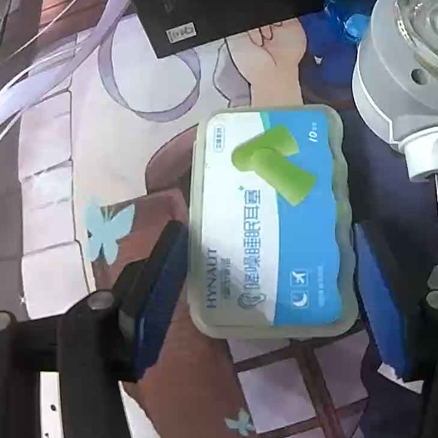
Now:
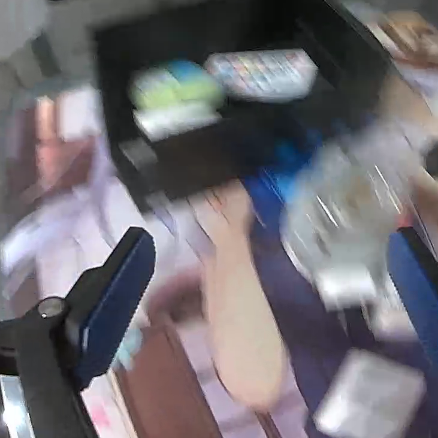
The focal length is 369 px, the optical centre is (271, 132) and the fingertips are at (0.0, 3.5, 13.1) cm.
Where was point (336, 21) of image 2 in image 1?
out of view
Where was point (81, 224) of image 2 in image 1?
[74, 66]
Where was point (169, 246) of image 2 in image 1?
[190, 90]
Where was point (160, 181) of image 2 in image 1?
[188, 10]
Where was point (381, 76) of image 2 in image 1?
out of view
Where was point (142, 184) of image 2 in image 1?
[161, 8]
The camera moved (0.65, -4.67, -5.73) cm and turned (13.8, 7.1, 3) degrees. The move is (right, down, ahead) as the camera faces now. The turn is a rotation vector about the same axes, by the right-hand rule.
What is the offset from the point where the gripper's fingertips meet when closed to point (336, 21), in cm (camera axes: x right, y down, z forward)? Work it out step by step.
Same point in image 1: out of view, so can't triangulate
Estimated depth ≈ 25.2 cm
Right of the camera ≈ 4.7 cm
Down from the camera ≈ -7.9 cm
From the fingertips = (right, down, depth) − fingertips = (4.7, -7.9, 25.2) − (0.0, 3.5, 13.1) = (4.7, -11.4, 12.1) cm
Would closing now pinch that exact spot? no
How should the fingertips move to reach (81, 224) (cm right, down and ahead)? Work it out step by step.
Same point in image 1: (74, 66)
Lens distortion: too large to triangulate
Estimated depth ≈ 20.9 cm
Right of the camera ≈ -12.2 cm
Down from the camera ≈ 5.9 cm
From the fingertips = (right, down, depth) − fingertips = (-12.2, 5.9, 20.9) − (0.0, 3.5, 13.1) = (-12.2, 2.4, 7.8) cm
Would closing now pinch that exact spot? no
